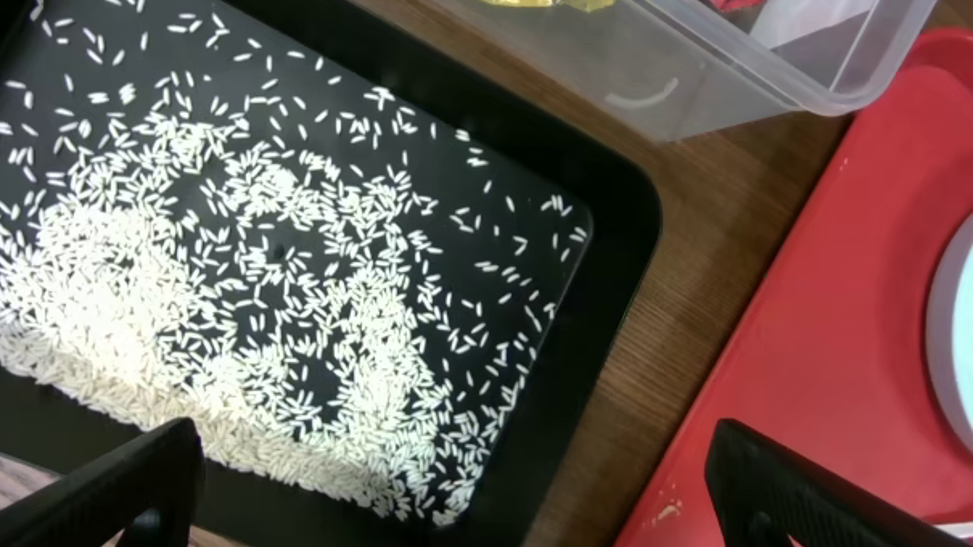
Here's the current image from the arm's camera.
| the black tray at x=10, y=414 left or right of hand | Left |
| the black tray at x=10, y=414 along-axis offset from fingertips | 0.07 metres |
| the red tray at x=821, y=380 left or right of hand | Right |
| sensor-to-red tray at x=821, y=380 distance | 0.27 metres |
